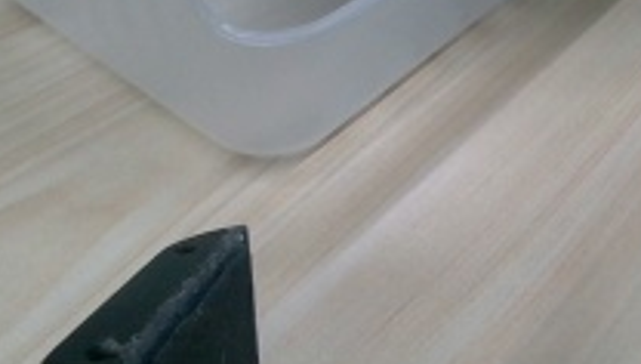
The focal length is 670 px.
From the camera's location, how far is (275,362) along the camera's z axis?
0.159 m

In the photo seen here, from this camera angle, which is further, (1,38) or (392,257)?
(1,38)

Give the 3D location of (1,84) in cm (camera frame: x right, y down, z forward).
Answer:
(-9.2, -2.8, 22.0)

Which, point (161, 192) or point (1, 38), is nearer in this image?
point (161, 192)

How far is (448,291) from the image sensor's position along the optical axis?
171 mm

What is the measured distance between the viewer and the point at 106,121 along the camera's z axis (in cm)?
21.1

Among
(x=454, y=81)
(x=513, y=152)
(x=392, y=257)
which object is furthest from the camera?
(x=454, y=81)

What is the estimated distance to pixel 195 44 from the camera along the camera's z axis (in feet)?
0.561

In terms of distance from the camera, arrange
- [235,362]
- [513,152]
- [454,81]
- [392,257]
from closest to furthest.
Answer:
[235,362] < [392,257] < [513,152] < [454,81]

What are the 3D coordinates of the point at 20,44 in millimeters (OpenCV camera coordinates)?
(-92, -42, 232)

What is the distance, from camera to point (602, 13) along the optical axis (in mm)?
253

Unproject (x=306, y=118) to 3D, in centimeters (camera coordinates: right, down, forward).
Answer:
(-0.3, -1.7, 18.3)

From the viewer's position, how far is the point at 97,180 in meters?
0.196

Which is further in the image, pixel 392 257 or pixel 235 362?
pixel 392 257

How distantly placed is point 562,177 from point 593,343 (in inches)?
2.24

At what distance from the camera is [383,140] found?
20.7 cm

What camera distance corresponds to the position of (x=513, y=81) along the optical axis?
22.5cm

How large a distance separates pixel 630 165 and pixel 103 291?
0.155 metres

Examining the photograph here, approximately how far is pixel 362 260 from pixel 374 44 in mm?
58

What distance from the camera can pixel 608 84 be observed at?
22.5cm

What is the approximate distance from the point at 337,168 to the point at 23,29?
11.4 cm

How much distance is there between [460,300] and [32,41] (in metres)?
0.159

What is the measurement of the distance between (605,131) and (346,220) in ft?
0.307
